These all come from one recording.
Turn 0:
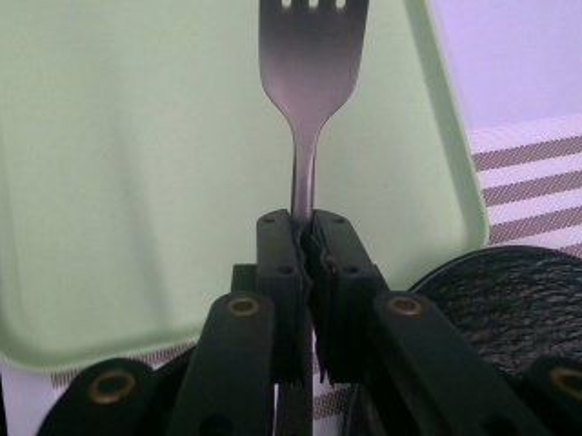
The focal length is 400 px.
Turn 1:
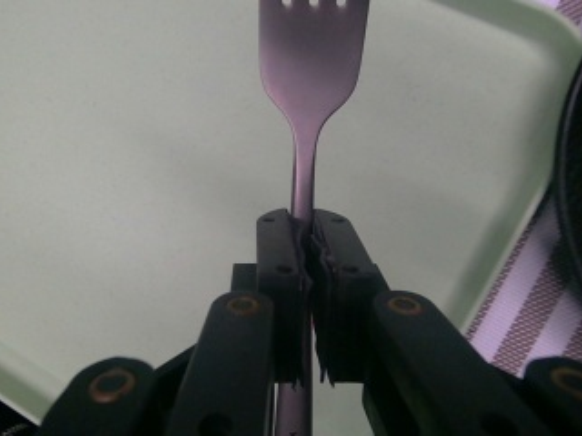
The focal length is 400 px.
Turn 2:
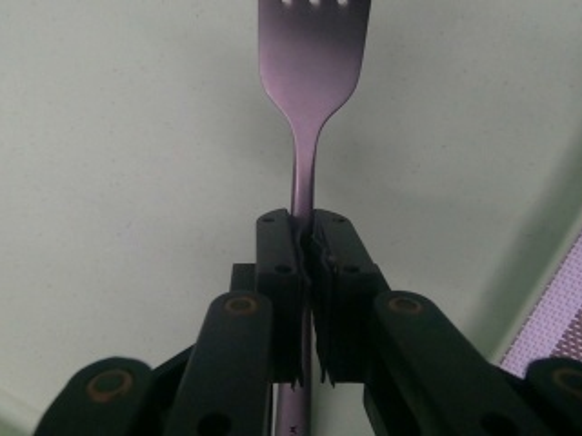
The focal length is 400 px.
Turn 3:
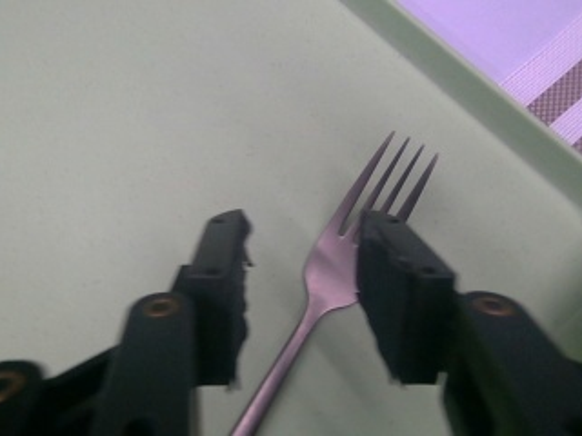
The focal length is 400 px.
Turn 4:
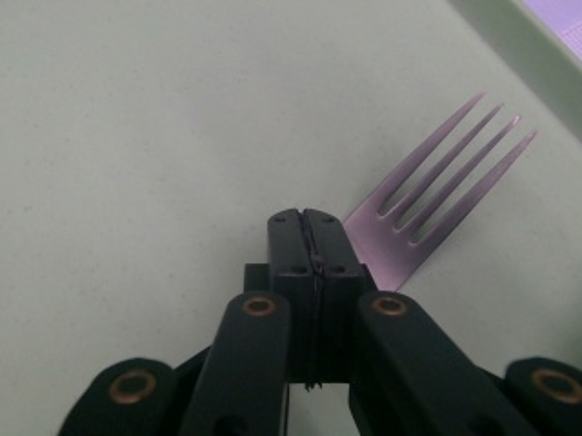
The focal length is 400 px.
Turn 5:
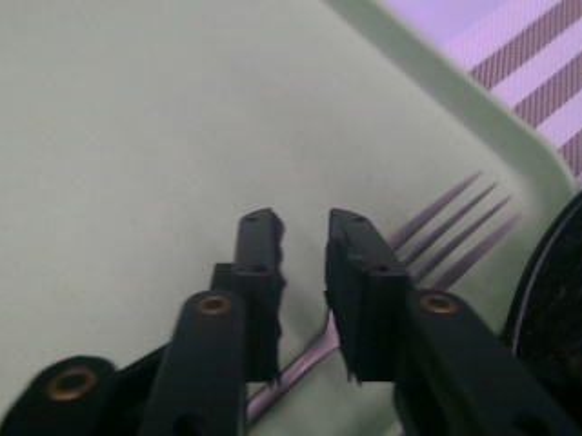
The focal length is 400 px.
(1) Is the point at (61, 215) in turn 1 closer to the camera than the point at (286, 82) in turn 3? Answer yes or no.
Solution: no
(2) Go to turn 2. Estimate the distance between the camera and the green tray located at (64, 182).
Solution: about 14.3cm
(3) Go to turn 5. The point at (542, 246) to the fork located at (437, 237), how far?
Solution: about 3.1cm
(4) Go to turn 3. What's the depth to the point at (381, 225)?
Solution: about 9.5cm
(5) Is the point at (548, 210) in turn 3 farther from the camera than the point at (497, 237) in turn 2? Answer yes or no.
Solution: yes
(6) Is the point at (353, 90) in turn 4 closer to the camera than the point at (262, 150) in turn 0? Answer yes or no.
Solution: yes
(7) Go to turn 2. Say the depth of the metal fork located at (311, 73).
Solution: about 8.2cm
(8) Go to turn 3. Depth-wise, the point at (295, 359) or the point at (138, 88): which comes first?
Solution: the point at (295, 359)
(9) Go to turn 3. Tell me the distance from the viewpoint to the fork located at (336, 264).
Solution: about 14.8cm
